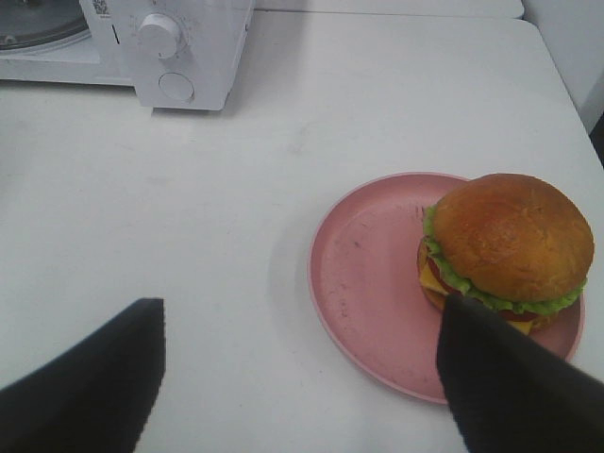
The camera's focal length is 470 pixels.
**Question:** How far forward of the tool tip is the pink plate at pixel <373, 273>, along the tool axis? Reply in plain English.
**Answer:** Around 10in to go.

**Question:** How far to the side of the end effector does the burger at pixel <509, 247> lie? Reply in plain English.
**Answer:** For the burger at pixel <509, 247>: 5in to the right.

**Question:** The burger at pixel <509, 247>: how far in front of the fingers, along the direction the hand points? Reply in plain English.
**Answer:** 6in in the pointing direction.

**Question:** is the gripper right of the pink plate at pixel <373, 273>
**Answer:** no

